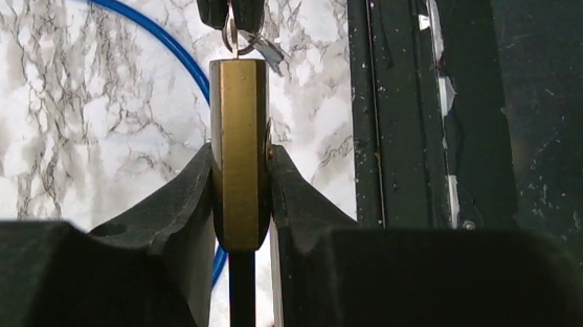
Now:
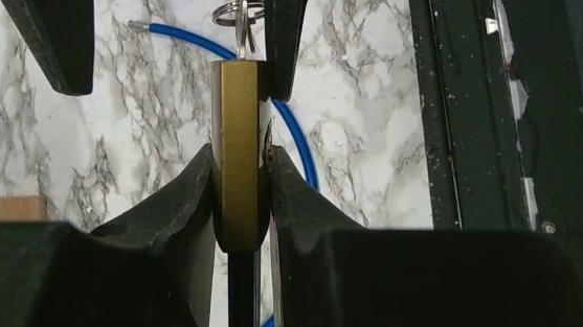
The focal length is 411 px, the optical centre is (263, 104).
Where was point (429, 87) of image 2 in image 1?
[361, 79]
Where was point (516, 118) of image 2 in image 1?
[443, 115]
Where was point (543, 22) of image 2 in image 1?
[471, 23]
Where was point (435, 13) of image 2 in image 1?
[371, 4]
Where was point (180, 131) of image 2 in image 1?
[87, 106]
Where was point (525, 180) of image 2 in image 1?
[449, 177]
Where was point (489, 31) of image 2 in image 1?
[421, 27]
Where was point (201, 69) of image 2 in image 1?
[119, 40]
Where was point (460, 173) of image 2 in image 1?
[386, 169]
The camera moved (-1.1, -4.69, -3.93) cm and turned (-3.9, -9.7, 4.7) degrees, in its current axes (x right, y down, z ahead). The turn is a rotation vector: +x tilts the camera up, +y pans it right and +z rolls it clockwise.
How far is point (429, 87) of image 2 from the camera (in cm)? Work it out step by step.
Match in image 1: (361, 79)
Lens distortion: small
Corrected for the turn = (361, 79) rotated by (3.9, 9.7, -4.7) degrees = (436, 37)
Disparity in y = 37 - 87 = -50 px
Pixels from centre = 37 - 104 = -67 px
Depth = (focal length * move down - pixels from centre * move ahead) / disparity = (411 * (-4.69) - (-67) * (-3.93)) / (-50) = (-1927.59 - 263.31) / (-50) = -2190.9 / (-50) = 43.8 cm
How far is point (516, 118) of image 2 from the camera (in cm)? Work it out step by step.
Match in image 1: (443, 115)
Lens distortion: small
Corrected for the turn = (443, 115) rotated by (3.9, 9.7, -4.7) degrees = (533, 67)
Disparity in y = 67 - 118 = -51 px
Pixels from centre = 67 - 104 = -37 px
Depth = (focal length * move down - pixels from centre * move ahead) / disparity = (411 * (-4.69) - (-37) * (-3.93)) / (-51) = (-1927.59 - 145.41) / (-51) = -2073 / (-51) = 40.6 cm
